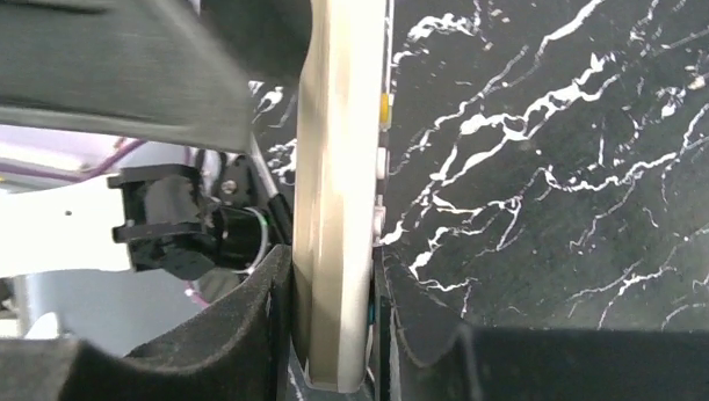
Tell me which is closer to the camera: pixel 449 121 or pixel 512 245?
pixel 512 245

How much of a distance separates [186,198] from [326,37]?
325 millimetres

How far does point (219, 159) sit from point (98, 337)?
330mm

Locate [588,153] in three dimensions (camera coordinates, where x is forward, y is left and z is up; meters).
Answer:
(0.331, -0.156, 0.031)

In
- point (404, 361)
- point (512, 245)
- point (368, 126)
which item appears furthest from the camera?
point (512, 245)

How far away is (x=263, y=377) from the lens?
0.092 metres

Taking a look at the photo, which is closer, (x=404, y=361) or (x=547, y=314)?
(x=404, y=361)

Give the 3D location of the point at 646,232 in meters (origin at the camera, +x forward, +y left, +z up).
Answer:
(0.301, -0.177, -0.019)

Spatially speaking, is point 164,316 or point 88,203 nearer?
point 88,203

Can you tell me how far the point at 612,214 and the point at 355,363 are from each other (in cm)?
25.3

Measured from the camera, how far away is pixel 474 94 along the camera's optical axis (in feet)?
1.284

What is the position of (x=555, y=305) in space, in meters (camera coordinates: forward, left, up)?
(0.326, -0.131, -0.068)

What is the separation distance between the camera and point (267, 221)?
49.8cm

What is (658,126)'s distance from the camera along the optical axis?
308 mm

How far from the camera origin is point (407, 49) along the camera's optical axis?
439mm

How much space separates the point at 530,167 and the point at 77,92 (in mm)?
312

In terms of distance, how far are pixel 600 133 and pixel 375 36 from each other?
0.264 metres

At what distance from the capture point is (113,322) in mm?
660

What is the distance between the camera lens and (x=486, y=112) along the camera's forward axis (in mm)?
382

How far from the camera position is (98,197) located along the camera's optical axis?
38.9cm

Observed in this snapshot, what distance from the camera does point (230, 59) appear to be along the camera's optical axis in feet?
0.300

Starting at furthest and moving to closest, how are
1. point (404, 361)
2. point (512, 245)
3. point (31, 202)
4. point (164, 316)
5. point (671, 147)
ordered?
point (164, 316) > point (31, 202) > point (512, 245) > point (671, 147) > point (404, 361)

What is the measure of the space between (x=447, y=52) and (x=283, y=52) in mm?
328
